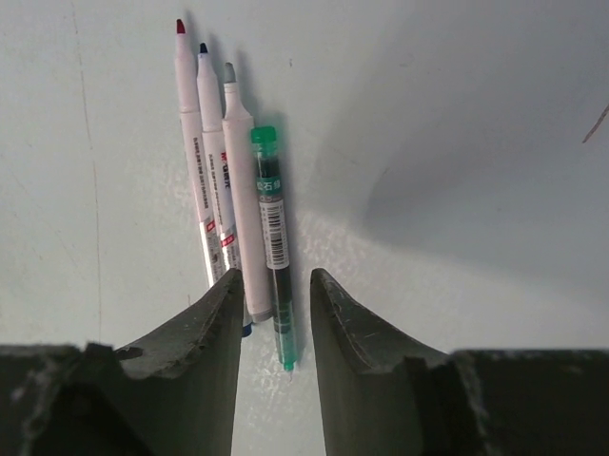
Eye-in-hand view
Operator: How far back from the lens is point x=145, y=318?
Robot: about 24.2cm
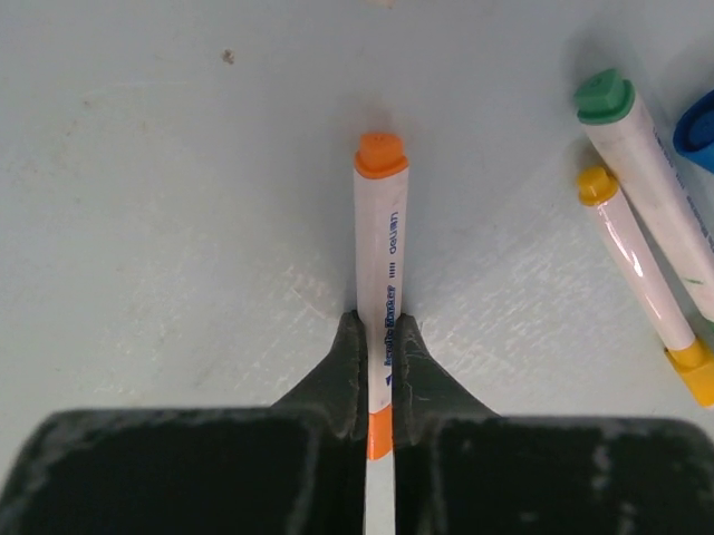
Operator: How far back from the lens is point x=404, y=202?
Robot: about 11.5cm
